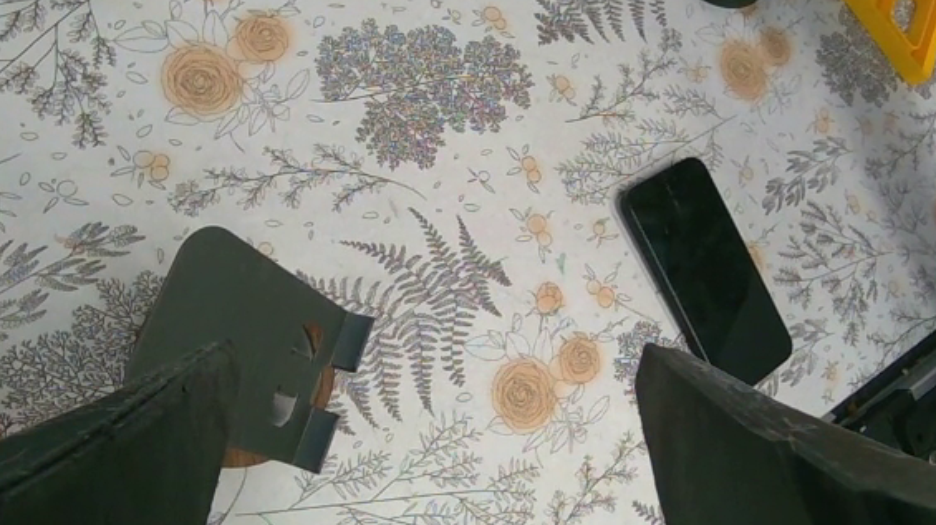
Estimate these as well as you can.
If you cut the picture in two and binned the half without the black phone, which half, right or left, did you bin? left
Which side border of the image, left or right, has more space between it and the black phone? left
